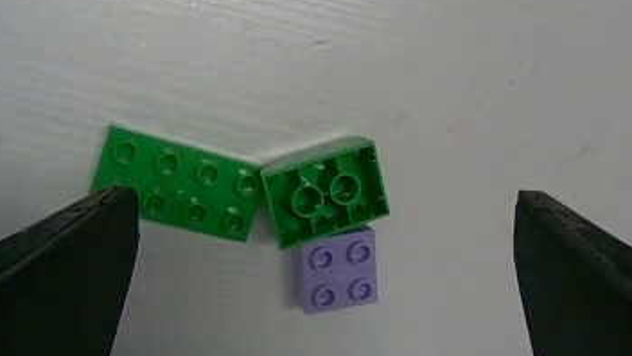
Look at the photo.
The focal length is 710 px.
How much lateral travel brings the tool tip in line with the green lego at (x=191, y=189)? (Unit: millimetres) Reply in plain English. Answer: The left-right offset of the green lego at (x=191, y=189) with respect to the end effector is 56 mm left.
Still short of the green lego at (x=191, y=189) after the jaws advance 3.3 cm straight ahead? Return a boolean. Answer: true
